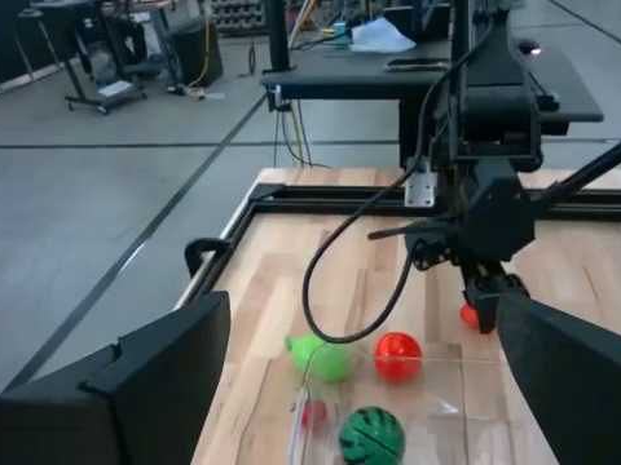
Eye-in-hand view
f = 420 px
**Question:** distance camera point x=93, y=153
Tell me briefly.
**Answer:** Close to 11.3 ft.

**Question:** How far are point x=93, y=153 and point x=44, y=266 from each other? Tell me briefly.
**Answer:** About 4.9 ft, straight-line.

**Question:** Is point x=232, y=111 further away from the camera than point x=49, y=264?
**Answer:** Yes

**Question:** What's the spatial distance between point x=232, y=111 and point x=127, y=247? Tell me briefly.
**Answer:** Estimated: 6.7 ft.

